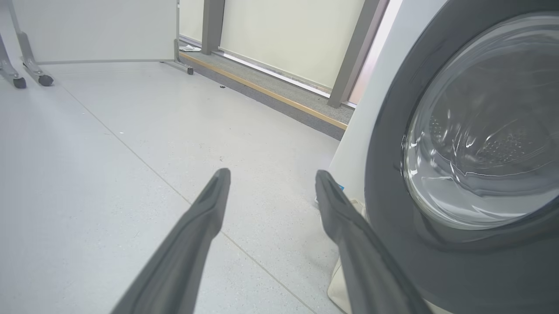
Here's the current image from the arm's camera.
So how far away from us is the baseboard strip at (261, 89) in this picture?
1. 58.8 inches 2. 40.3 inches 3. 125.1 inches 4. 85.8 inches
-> 1.
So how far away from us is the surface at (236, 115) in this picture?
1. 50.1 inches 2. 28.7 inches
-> 1.
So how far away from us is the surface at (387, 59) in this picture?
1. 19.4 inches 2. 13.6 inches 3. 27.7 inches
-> 1.
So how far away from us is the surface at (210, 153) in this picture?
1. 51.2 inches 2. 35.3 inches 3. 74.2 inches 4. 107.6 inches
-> 2.
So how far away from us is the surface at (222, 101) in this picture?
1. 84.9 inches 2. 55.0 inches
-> 2.
